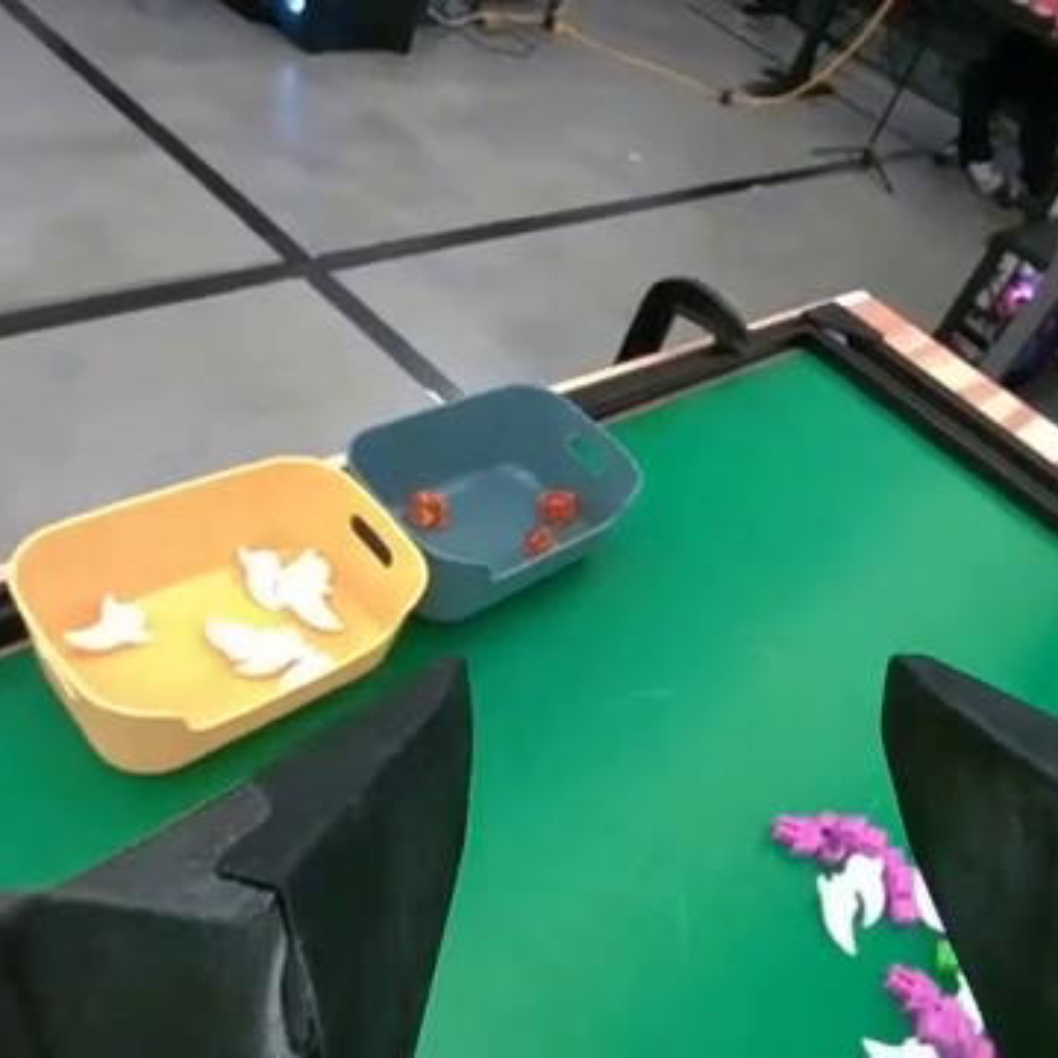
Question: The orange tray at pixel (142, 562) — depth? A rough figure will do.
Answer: 41 cm

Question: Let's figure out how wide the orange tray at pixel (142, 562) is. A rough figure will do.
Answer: 15 cm

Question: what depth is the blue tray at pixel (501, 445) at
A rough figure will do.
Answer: 56 cm

